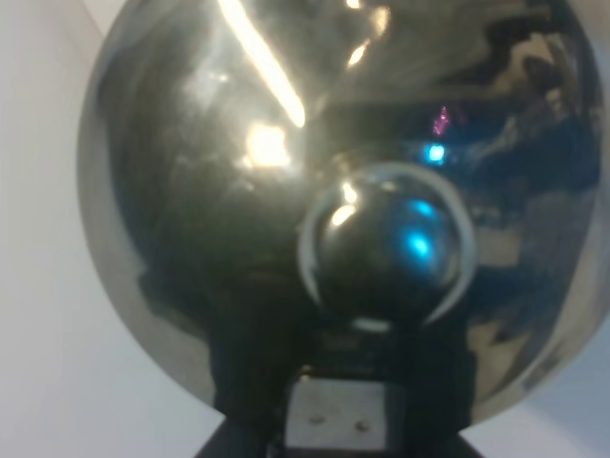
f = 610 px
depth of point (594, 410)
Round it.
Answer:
25 cm
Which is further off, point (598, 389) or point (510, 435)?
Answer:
point (510, 435)
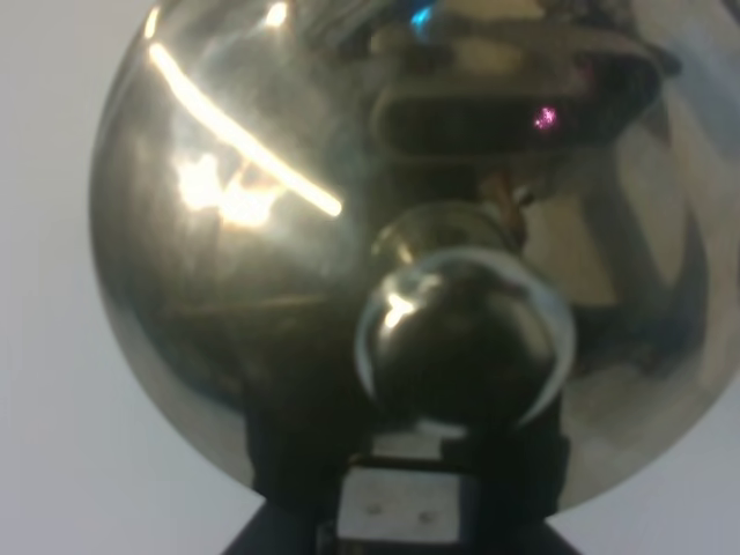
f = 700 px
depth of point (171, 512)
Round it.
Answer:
29 cm
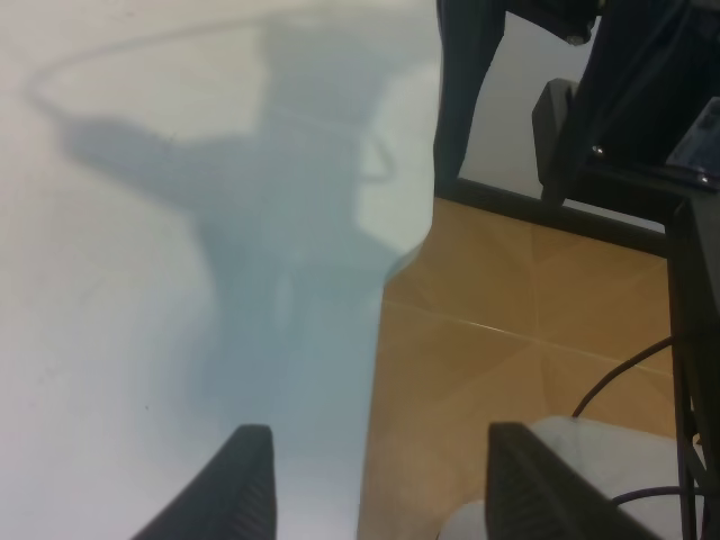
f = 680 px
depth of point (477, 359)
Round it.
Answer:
139 cm
